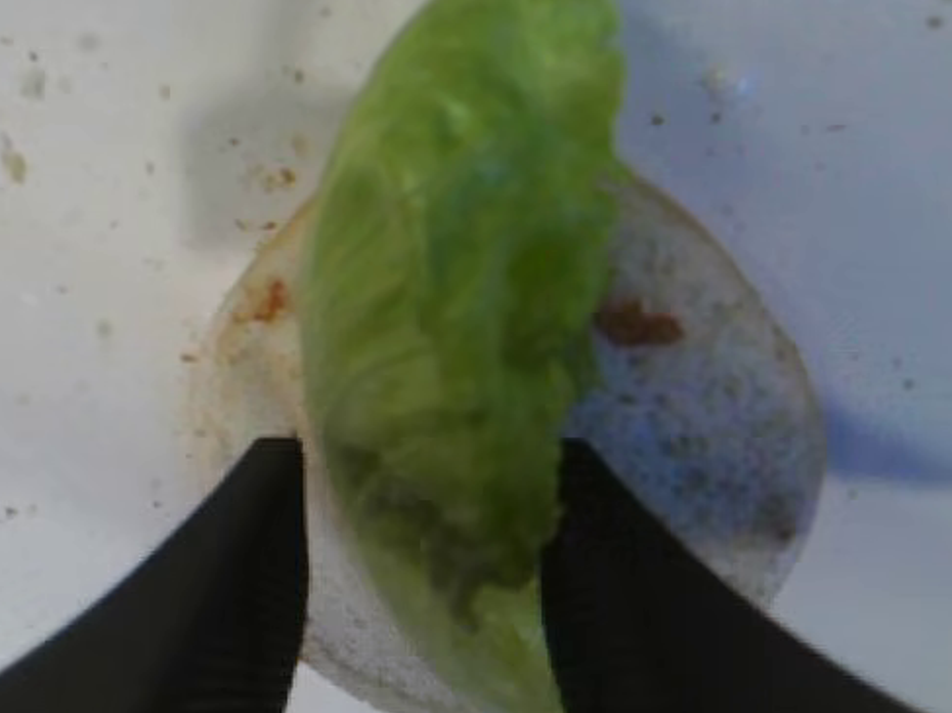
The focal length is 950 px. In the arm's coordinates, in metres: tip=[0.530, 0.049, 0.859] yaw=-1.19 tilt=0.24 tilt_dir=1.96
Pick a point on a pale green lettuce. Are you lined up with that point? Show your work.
Pale green lettuce: pixel (456, 270)
Where the gripper would land: (424, 515)
Error right in the image ≈ 0.005 m
Error up in the image ≈ 0.036 m
Image right, in the arm's axes = (cos(yaw), sin(yaw)) = (cos(-1.19), sin(-1.19)) = (0.372, -0.928)
Image up, in the arm's axes = (-sin(yaw), cos(yaw)) = (0.928, 0.372)
Move = error right × image right + error up × image up = 0.005 × (0.372, -0.928) + 0.036 × (0.928, 0.372) = (0.035, 0.009) m
Goal = tip + move = (0.530, 0.049) + (0.035, 0.009) = (0.565, 0.058) m
Distance to move = √(0.035² + 0.009²) = 0.036 m
Lined up (within 0.02 m)? 0.036 ≥ 0.02, so no
